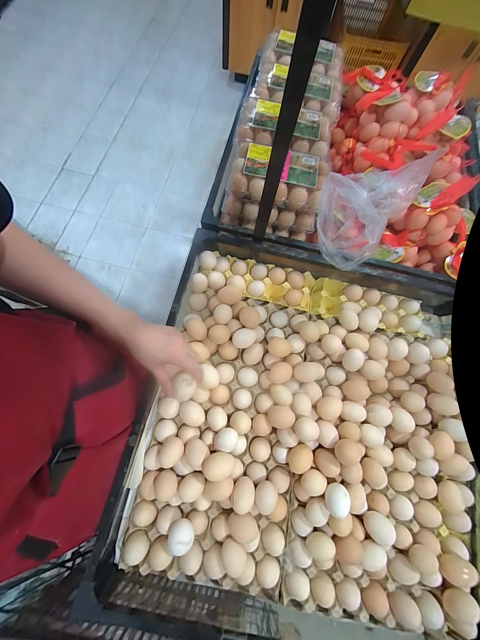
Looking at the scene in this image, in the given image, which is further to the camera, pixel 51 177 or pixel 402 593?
pixel 51 177

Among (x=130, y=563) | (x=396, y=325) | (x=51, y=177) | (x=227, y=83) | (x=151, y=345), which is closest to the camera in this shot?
(x=151, y=345)

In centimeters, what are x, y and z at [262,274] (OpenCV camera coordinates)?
(5.6, -11.4, 60.0)

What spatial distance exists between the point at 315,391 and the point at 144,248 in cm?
132.8

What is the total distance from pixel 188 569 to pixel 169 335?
0.419 meters

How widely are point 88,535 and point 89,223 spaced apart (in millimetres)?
1598

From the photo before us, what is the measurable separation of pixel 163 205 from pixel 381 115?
1.242 metres

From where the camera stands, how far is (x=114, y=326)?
35.6 centimetres

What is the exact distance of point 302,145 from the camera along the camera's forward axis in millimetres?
564

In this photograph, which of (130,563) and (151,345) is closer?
(151,345)

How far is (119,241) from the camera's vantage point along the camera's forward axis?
146.9cm

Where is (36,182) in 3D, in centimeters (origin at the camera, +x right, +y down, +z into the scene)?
(-127.9, -86.3, 151.5)

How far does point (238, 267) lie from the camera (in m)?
0.610

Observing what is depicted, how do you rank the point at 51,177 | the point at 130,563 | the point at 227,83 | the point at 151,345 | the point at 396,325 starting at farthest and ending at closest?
1. the point at 227,83
2. the point at 51,177
3. the point at 396,325
4. the point at 130,563
5. the point at 151,345

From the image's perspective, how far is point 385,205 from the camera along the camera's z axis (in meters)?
0.470

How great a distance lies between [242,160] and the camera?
20.88 inches

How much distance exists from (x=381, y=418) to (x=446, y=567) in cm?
26.9

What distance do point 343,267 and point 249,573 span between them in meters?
0.625

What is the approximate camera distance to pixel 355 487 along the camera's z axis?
44.7 cm

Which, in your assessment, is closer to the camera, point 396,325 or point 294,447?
point 294,447

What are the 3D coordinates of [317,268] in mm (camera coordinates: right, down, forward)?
(204, -136, 631)

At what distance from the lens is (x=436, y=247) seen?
0.586 metres

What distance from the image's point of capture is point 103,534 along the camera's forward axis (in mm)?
397
